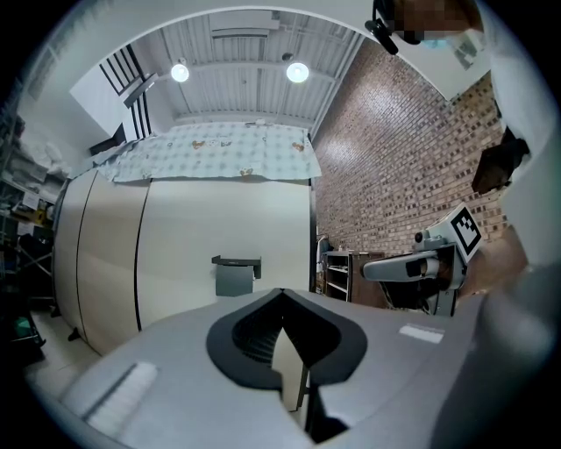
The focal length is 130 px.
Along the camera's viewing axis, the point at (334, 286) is 7 feet out.
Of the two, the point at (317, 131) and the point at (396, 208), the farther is the point at (317, 131).
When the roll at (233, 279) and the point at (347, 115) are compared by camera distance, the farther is the point at (347, 115).
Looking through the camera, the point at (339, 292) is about 7 feet away.
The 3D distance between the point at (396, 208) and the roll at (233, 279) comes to 7 feet.
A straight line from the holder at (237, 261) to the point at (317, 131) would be 18 feet long.
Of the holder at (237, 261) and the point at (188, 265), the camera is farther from the point at (188, 265).
